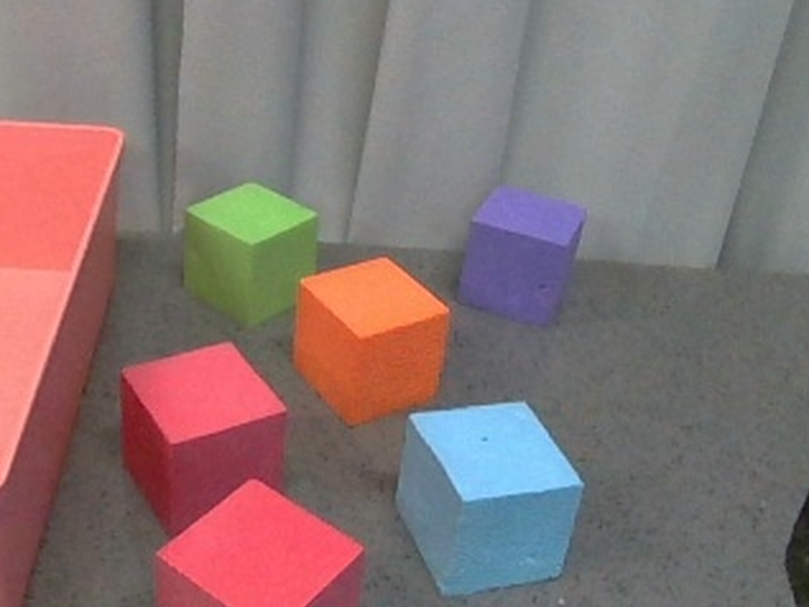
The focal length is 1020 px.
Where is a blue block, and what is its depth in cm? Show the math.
Position in the image: (486, 480)
Edges: (477, 406), (503, 585)
Size in the image = √((503 - 477)² + (585 - 406)²) = 181 px
Real size ≈ 8.2 cm
Distance = focal length · real size / size in the image = 1020 · 8.2 / 181 = 46.2 cm
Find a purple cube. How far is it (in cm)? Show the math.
Position in the image: (526, 233)
Edges: (502, 315), (535, 195)
Size in the image = √((535 - 502)² + (315 - 195)²) = 124 px
Real size ≈ 8.0 cm
Distance = focal length · real size / size in the image = 1020 · 8.0 / 124 = 65.8 cm
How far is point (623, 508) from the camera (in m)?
0.517
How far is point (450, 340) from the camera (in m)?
0.638
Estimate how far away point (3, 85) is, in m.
0.684
